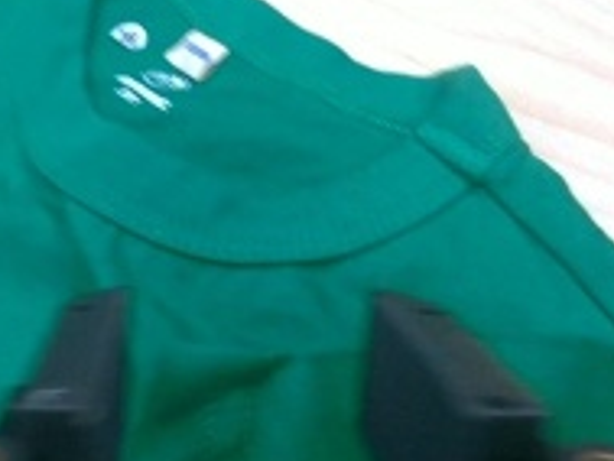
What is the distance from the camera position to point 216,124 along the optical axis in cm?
17.4

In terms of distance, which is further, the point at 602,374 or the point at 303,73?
the point at 303,73

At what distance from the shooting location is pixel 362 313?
134 millimetres

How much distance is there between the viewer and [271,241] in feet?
0.475

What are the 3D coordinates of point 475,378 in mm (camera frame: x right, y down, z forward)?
(17, 16, 78)

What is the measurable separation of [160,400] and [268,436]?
0.019 m

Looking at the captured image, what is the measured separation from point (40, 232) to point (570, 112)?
0.434 feet

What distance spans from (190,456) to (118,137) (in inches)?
3.36

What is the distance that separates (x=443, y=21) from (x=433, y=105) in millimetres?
46

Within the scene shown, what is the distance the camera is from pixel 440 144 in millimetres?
164

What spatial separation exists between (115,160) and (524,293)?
3.63 inches

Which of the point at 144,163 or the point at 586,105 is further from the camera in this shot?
the point at 586,105

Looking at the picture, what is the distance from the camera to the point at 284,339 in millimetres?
126

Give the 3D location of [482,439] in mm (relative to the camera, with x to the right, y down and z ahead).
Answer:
(17, 21, 71)

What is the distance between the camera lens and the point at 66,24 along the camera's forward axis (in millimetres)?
190

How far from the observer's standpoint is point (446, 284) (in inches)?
5.95

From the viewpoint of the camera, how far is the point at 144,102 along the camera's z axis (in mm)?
177

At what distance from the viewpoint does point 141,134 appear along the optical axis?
6.62 inches

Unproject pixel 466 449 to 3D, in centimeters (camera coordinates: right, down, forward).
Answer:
(1.6, 2.2, 7.2)

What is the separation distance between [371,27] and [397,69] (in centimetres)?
1.7

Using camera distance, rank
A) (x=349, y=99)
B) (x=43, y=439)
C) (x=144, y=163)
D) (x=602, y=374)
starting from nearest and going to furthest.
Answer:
(x=43, y=439) < (x=602, y=374) < (x=144, y=163) < (x=349, y=99)

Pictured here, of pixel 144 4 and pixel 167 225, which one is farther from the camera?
pixel 144 4

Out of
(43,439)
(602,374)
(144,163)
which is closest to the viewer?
(43,439)
